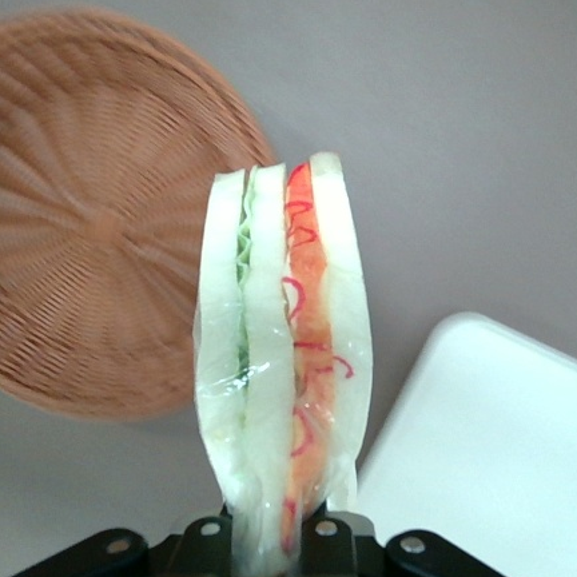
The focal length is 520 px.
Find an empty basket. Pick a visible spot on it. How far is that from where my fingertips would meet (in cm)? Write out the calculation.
Where the fingertips would meet: pixel (284, 488), depth ≈ 16.3 cm
Empty basket: pixel (52, 207), depth ≈ 41.7 cm
Ahead = object depth − fingertip depth = 41.7 − 16.3 = 25.4 cm
Right of the fingertips ≈ -20.7 cm
Down from the fingertips ≈ -14.5 cm
Distance = √(ahead² + right² + down²) = √(25.4² + (-20.7)² + (-14.5)²) = 35.8 cm
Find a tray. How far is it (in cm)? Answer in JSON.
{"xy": [560, 490], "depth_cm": 47.4}
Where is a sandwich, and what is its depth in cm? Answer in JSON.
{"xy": [281, 354], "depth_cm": 13.5}
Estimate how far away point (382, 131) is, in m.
0.41
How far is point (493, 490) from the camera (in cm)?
47.4
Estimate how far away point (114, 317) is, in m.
0.43
